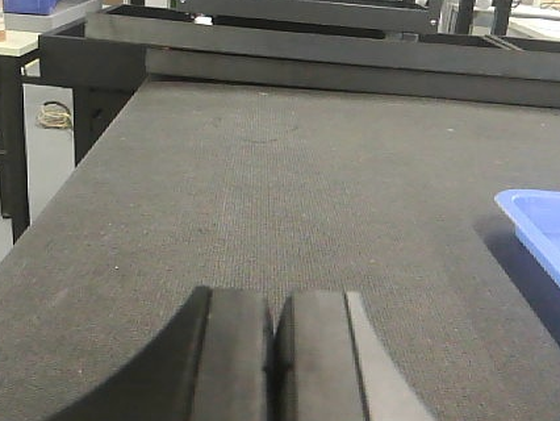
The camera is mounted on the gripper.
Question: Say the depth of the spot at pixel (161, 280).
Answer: 41.9 centimeters

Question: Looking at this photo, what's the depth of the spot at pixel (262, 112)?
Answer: 83.4 centimeters

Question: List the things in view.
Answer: Gripper fingers, dark tabletop, blue container, dark rail or ledge, coiled cord

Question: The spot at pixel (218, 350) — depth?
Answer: 9.0 centimeters

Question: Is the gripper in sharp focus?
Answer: No, the gripper fingers look blurry, while the tabletop is clearer.

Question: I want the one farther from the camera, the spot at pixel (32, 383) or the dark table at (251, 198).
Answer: the dark table at (251, 198)

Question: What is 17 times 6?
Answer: 17 times 6 is 102.

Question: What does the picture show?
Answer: A robot gripper's dark fingers point over a mostly empty dark tabletop, with part of a blue container at the right edge.

